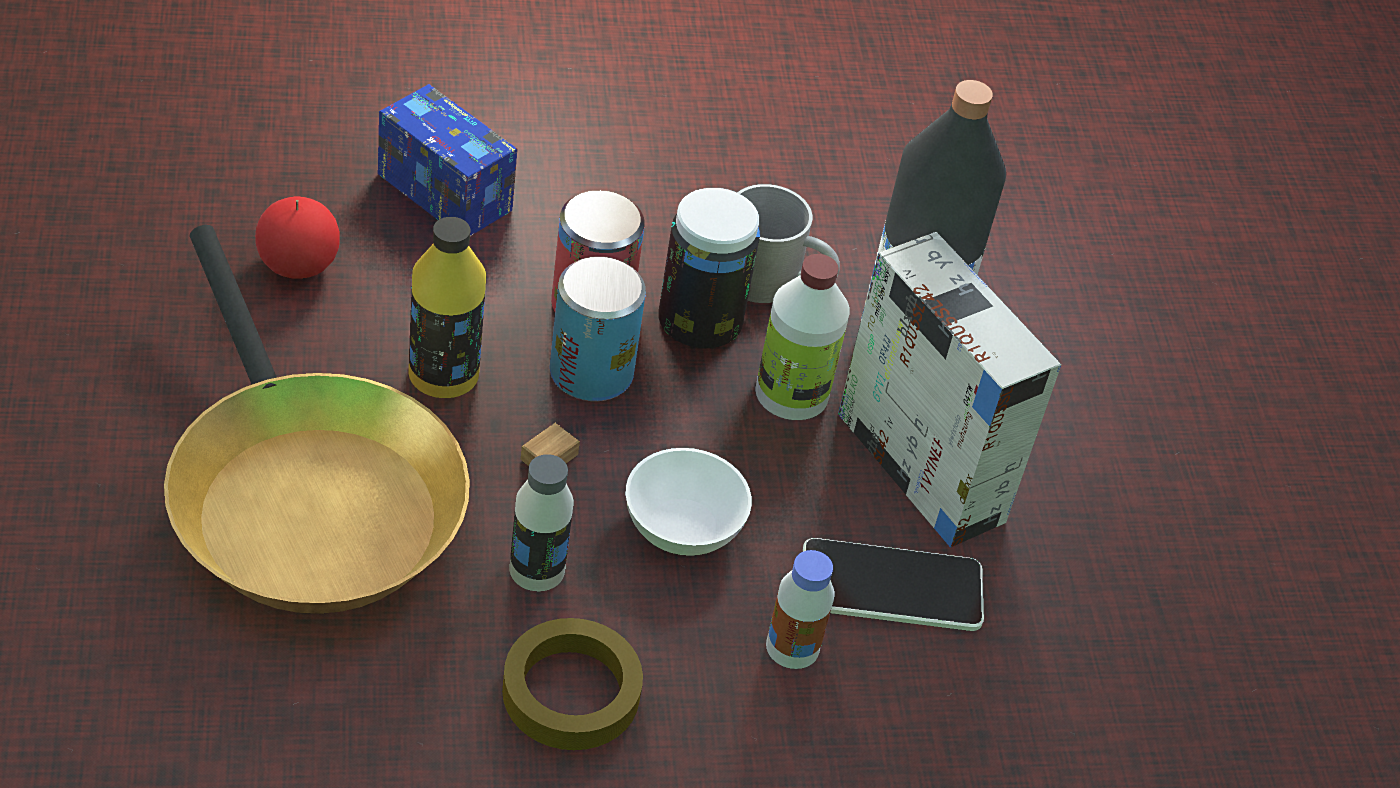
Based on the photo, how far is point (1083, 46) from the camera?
2.362 meters

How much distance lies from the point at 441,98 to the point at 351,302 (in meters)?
0.221

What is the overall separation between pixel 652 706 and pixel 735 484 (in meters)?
0.217

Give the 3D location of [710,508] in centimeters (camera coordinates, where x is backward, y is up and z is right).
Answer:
(-185.4, -9.6, 0.9)

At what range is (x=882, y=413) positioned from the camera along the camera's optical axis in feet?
6.188

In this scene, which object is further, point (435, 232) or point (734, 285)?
point (734, 285)

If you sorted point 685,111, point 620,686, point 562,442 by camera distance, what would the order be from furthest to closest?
point 685,111, point 562,442, point 620,686

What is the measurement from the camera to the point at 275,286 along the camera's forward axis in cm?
197.5

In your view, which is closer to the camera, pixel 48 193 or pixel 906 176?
pixel 906 176

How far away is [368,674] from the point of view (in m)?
1.706

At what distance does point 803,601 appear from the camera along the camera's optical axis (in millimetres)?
1702

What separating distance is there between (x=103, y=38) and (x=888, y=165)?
2.559ft

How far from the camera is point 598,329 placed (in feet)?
6.092

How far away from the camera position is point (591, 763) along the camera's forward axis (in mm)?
1676

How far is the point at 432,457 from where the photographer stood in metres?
1.832

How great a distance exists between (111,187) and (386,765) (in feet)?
2.217

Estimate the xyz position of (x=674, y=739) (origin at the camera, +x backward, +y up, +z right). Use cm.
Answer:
(-169.9, -26.4, -2.0)
